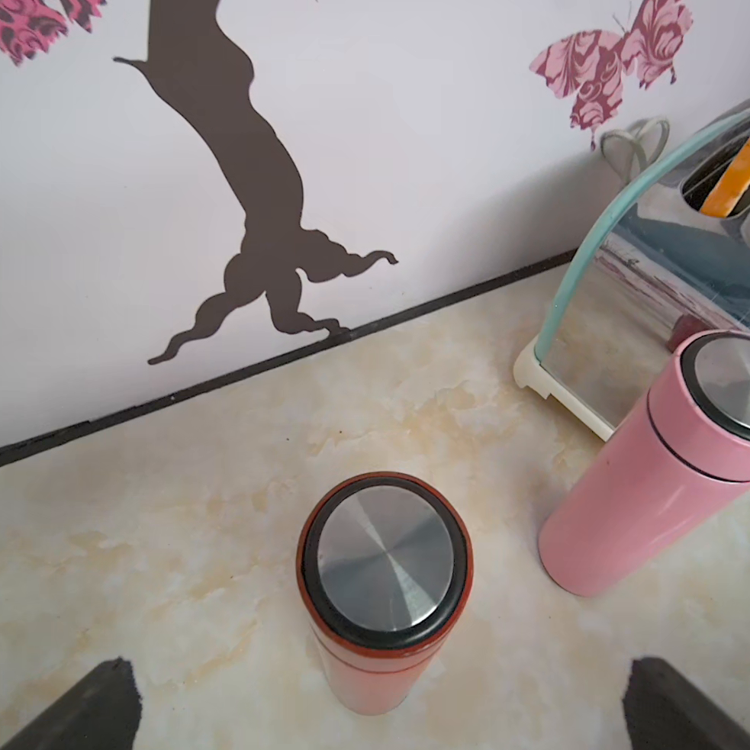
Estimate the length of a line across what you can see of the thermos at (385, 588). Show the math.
True size ≈ 5.9 cm
Opposite edges: (308, 613), (472, 562)
Size in the image = sqrt((472 - 308)^2 + (613 - 562)^2) = 172 px
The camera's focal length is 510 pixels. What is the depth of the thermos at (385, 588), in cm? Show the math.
Depth = focal length * true size / size in the image = 510 * 5.9 / 172 = 17.5 cm
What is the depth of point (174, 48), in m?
0.302
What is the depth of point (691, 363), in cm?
23.7
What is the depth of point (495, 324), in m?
0.528
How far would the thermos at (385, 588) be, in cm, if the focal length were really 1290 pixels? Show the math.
Depth = focal length * true size / size in the image = 1290 * 5.9 / 172 = 44.3 cm
